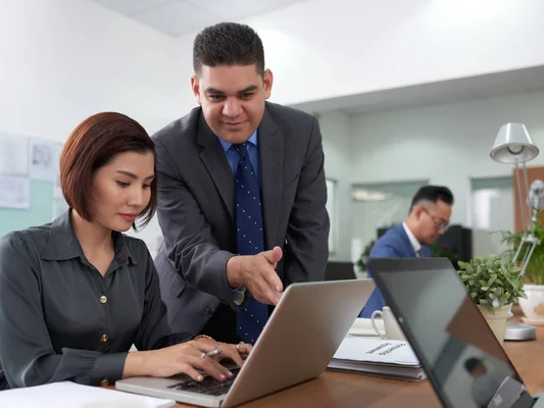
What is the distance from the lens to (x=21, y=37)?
3431 mm

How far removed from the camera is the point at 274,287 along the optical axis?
44.2 inches

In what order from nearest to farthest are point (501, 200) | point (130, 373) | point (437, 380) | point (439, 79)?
point (437, 380) → point (130, 373) → point (439, 79) → point (501, 200)

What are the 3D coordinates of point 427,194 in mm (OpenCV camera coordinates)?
(945, -59, 3483)

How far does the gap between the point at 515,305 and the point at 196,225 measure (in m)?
1.84

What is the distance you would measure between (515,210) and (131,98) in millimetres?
3927

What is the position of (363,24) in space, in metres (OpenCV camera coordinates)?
(0.62, -1.20, 3.85)

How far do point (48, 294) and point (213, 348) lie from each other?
1.23 feet

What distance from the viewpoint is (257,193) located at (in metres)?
1.57

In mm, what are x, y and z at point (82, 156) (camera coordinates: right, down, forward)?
(-401, -100, 1216)

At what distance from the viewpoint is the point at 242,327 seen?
151 centimetres

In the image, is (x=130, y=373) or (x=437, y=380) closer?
(x=437, y=380)

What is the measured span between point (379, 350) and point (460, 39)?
287 cm

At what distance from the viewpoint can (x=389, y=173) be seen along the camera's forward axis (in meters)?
6.97

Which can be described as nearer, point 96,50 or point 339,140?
point 96,50

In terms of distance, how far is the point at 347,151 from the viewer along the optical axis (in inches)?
285

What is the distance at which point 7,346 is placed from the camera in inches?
40.7

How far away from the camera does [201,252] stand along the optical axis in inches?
54.2

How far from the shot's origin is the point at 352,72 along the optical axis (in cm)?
387

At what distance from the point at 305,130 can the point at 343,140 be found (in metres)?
5.49

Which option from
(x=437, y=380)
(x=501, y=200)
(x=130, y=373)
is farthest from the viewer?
(x=501, y=200)

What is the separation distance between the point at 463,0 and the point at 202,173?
8.79 ft

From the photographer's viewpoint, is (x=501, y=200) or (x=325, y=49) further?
(x=501, y=200)
